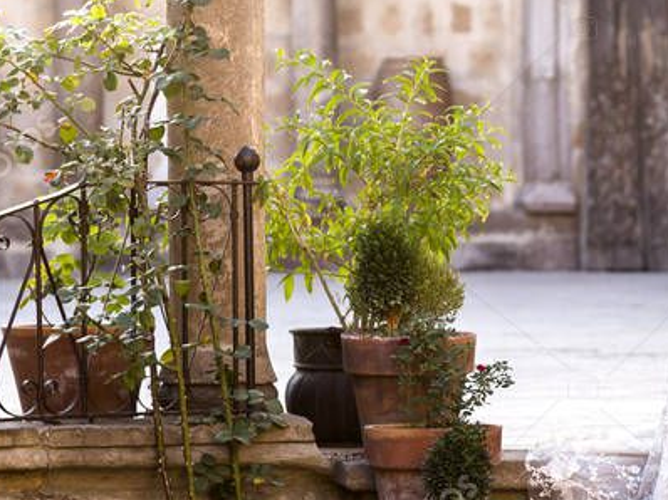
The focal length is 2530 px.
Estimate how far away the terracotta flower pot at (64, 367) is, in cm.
628.9
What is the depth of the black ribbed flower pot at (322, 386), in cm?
660.2
